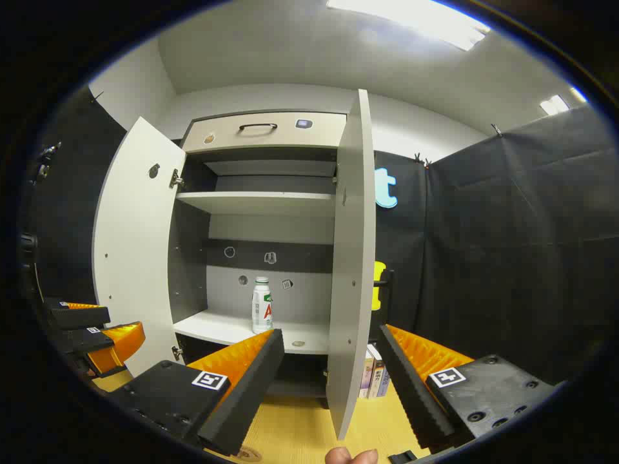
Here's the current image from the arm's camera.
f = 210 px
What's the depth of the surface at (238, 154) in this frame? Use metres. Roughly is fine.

0.48

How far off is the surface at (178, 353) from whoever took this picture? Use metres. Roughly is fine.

0.39

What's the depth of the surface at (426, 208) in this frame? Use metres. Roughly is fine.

0.86

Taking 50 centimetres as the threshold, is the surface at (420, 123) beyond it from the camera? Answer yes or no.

yes

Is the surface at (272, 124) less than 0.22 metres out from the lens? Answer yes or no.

no

